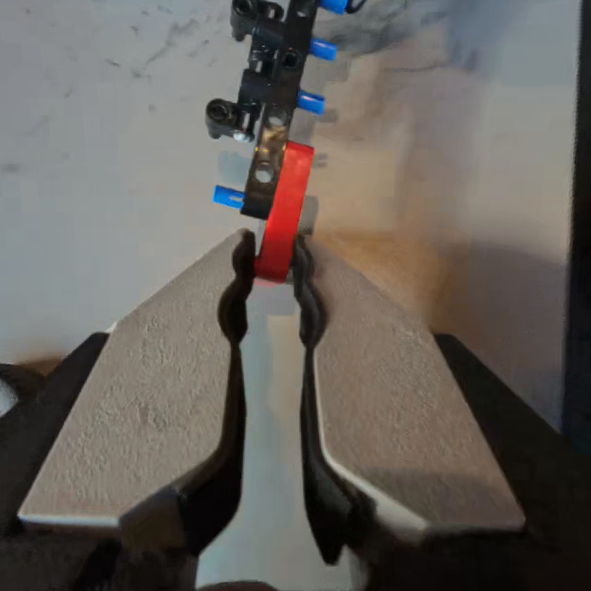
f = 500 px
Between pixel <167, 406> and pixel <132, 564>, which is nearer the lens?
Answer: pixel <132, 564>
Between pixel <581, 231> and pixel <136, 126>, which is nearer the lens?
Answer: pixel <136, 126>
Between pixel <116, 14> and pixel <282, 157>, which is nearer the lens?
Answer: pixel <282, 157>
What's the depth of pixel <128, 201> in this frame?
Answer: around 16.7 cm
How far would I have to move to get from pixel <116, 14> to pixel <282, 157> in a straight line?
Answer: around 10.3 cm
